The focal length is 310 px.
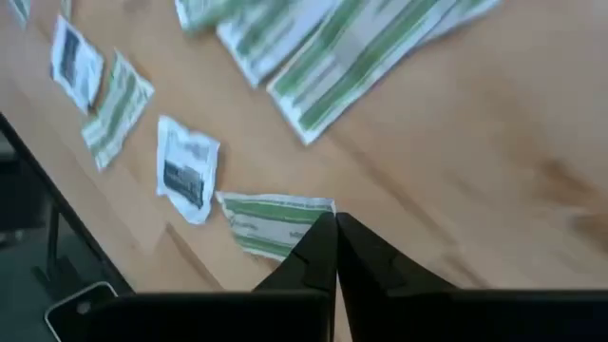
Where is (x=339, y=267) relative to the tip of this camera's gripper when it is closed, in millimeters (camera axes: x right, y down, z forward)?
(-2, 9, -20)

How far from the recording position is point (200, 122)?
0.557 feet

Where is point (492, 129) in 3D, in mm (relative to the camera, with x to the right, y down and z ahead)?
(63, -14, 105)

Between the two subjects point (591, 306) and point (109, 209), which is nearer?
point (591, 306)

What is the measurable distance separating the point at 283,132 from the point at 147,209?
0.13 meters

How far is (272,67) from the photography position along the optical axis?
139 mm

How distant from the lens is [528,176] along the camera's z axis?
103mm

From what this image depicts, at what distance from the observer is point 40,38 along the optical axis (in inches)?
9.09

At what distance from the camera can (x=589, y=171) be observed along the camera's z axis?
0.10 m

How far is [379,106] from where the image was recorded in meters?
0.12

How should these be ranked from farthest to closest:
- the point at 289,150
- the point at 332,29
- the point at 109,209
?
1. the point at 109,209
2. the point at 289,150
3. the point at 332,29

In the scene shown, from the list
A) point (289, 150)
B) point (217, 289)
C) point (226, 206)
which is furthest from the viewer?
point (217, 289)

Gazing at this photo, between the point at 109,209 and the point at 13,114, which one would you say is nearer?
the point at 109,209

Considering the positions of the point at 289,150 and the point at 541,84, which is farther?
the point at 289,150

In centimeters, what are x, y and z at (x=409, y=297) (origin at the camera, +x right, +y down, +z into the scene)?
(1.5, 2.0, 4.7)

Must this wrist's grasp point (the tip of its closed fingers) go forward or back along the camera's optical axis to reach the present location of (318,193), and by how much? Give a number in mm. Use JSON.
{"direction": "forward", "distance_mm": 35}

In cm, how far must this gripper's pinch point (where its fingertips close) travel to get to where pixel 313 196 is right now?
3.8

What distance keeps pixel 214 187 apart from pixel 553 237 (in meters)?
0.16

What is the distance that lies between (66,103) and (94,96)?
1.71 inches

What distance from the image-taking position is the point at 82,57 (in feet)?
0.69

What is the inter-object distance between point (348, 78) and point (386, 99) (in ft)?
0.06

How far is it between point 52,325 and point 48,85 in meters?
0.18

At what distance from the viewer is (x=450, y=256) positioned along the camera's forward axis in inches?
4.80

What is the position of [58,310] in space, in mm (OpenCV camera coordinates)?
(-183, 101, 221)

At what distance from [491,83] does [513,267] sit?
67 millimetres

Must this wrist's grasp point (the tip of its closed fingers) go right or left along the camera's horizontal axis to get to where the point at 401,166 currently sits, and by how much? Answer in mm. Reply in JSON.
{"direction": "right", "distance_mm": 26}

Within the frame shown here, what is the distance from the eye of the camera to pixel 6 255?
253 millimetres
